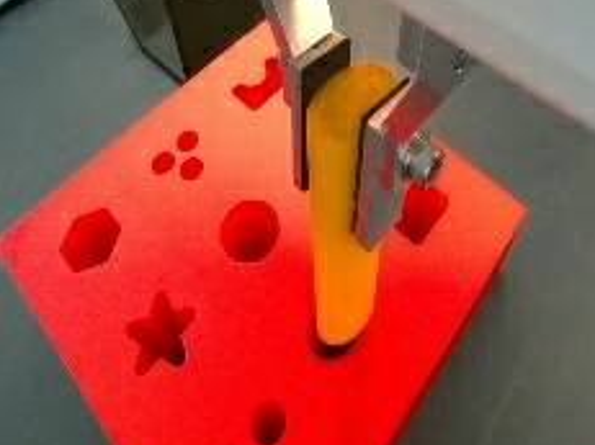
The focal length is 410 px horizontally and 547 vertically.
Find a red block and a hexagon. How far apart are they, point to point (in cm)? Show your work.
Red block: at (184, 309), depth ≈ 21.9 cm
Hexagon: at (91, 240), depth ≈ 25.4 cm
Difference across the image ≈ 7.8 cm
Depth difference = 25.4 - 21.9 = 3.5 cm
Distance = √(difference across the image² + depth difference²) = √(7.8² + 3.5²) = 8.5 cm
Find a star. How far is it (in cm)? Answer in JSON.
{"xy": [158, 335], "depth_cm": 22.7}
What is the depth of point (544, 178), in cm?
31.7
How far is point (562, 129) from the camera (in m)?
0.339
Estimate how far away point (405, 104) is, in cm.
11.0
